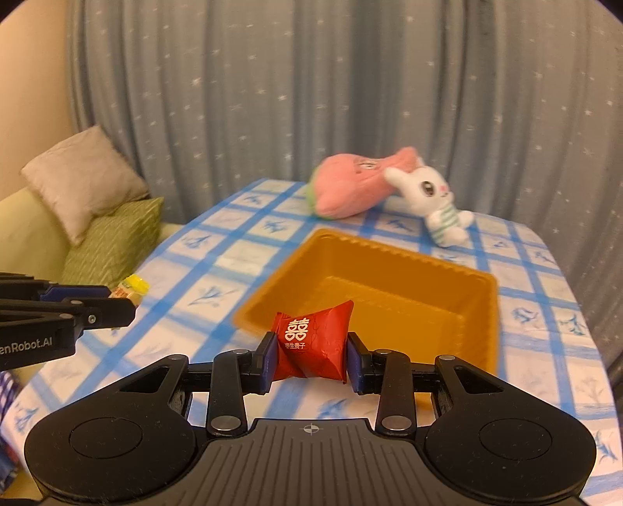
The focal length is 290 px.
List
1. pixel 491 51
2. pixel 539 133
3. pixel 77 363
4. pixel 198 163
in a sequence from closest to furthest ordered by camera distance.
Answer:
pixel 77 363 → pixel 491 51 → pixel 539 133 → pixel 198 163

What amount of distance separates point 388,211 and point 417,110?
0.850 feet

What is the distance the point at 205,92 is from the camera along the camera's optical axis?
74.7 cm

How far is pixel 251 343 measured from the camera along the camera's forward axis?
34.6cm

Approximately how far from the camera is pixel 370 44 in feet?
1.945

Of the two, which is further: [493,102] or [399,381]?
[493,102]

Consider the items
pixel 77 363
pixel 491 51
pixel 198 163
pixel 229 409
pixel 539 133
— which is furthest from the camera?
pixel 198 163

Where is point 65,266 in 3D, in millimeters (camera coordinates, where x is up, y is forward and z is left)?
(12, 779, 888)

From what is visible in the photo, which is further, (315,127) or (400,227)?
(315,127)

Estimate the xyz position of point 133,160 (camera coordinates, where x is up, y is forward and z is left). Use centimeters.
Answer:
(46.5, 101.6, 75.7)

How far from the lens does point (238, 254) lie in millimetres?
499

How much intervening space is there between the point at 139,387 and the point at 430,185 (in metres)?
0.515

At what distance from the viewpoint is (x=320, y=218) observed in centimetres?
61.1

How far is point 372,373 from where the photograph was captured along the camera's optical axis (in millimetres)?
93

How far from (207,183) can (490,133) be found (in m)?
0.889

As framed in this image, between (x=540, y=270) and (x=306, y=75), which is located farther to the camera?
(x=306, y=75)

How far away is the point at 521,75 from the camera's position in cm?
46.4

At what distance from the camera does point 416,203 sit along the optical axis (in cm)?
47.9

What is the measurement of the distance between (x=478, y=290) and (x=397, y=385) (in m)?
0.334

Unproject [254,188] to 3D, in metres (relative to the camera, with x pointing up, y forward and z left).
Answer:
(0.223, 0.766, 0.154)

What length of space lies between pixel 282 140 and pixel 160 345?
26.01 inches

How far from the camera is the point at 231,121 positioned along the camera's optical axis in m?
0.800

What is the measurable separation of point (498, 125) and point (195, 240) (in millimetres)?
721
